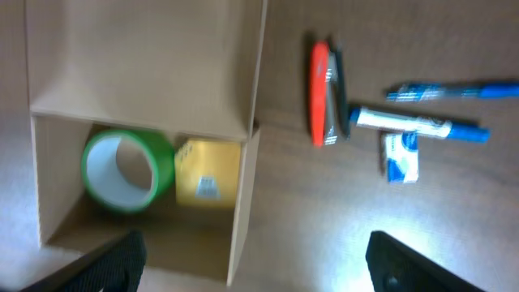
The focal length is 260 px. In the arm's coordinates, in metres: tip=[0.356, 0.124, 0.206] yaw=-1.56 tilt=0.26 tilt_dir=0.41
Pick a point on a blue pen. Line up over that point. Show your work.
Blue pen: pixel (435, 128)
Where the gripper would land: (277, 141)
Error right in the image ≈ 0.163 m
Error up in the image ≈ 0.020 m
Image right, in the arm's axes = (cos(yaw), sin(yaw)) = (cos(-1.56), sin(-1.56)) = (0.011, -1.000)
Image up, in the arm's axes = (-sin(yaw), cos(yaw)) = (1.000, 0.011)
Move = error right × image right + error up × image up = 0.163 × (0.011, -1.000) + 0.020 × (1.000, 0.011) = (0.022, -0.163) m
New position = tip + move = (0.356, 0.124) + (0.022, -0.163) = (0.378, -0.039) m
Length of the move = √(0.022² + (-0.163)²) = 0.164 m
Already lined up (within 0.02 m)? 0.164 ≥ 0.02, so no
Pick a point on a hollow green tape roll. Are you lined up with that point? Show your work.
Hollow green tape roll: pixel (126, 198)
Where the gripper would land: (277, 141)
Error right in the image ≈ -0.174 m
Error up in the image ≈ -0.067 m
Image right, in the arm's axes = (cos(yaw), sin(yaw)) = (cos(-1.56), sin(-1.56)) = (0.011, -1.000)
Image up, in the arm's axes = (-sin(yaw), cos(yaw)) = (1.000, 0.011)
Move = error right × image right + error up × image up = -0.174 × (0.011, -1.000) + (-0.067) × (1.000, 0.011) = (-0.069, 0.173) m
New position = tip + move = (0.356, 0.124) + (-0.069, 0.173) = (0.287, 0.297) m
Length of the move = √((-0.069)² + 0.173²) = 0.186 m
Lined up (within 0.02 m)? 0.186 ≥ 0.02, so no
